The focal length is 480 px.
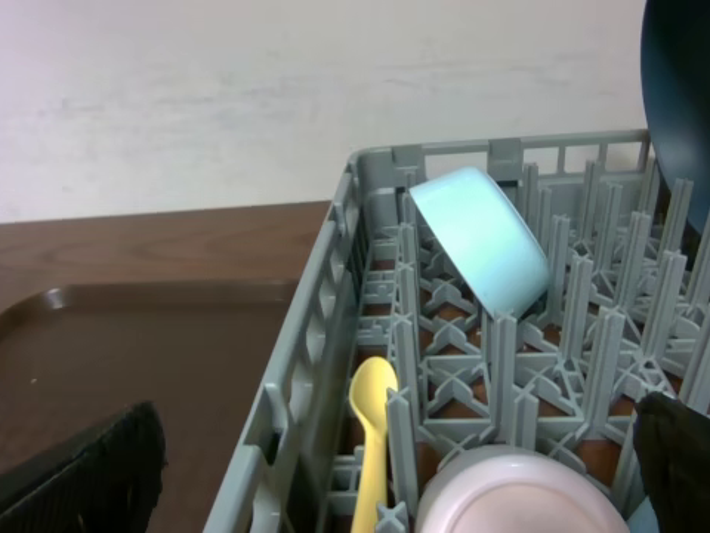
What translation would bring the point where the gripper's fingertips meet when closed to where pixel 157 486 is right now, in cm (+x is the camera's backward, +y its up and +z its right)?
(-0.3, -0.9, -4.6)

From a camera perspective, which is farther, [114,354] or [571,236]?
[571,236]

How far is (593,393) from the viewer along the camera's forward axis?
0.853ft

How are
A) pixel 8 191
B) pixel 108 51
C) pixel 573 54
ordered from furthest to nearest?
pixel 8 191 > pixel 108 51 > pixel 573 54

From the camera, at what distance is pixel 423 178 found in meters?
0.480

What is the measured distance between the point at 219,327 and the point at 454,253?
8.93 inches

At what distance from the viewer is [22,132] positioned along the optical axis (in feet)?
2.039

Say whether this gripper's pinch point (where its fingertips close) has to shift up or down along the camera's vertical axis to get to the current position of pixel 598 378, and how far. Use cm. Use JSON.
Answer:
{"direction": "down", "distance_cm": 2.7}

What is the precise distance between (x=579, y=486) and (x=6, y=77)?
71.1 centimetres

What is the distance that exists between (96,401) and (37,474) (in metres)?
0.331

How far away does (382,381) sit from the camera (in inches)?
11.28

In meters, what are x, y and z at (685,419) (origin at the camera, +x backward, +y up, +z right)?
(-0.077, -0.026, 0.056)

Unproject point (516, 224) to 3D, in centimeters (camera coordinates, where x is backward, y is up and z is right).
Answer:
(-28.9, 2.6, 10.0)

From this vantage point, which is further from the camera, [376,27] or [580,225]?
[376,27]

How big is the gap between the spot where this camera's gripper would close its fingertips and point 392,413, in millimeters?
115

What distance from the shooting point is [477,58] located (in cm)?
51.8

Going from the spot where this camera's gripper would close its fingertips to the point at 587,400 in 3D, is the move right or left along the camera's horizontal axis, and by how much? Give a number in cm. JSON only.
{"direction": "right", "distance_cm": 12.8}

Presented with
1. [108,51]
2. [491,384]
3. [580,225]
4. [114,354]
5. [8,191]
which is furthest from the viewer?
[8,191]

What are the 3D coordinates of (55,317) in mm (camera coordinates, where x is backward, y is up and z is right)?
(-465, -47, -278)

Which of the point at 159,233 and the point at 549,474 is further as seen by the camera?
the point at 159,233

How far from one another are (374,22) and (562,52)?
0.207 m

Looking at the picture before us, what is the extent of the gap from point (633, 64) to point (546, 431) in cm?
44.0

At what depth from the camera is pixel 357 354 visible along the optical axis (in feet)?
1.166

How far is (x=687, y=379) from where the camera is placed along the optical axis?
0.251m

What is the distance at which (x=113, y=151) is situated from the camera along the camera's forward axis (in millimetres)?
623

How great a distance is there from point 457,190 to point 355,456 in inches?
6.85

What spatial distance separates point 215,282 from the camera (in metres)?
0.465
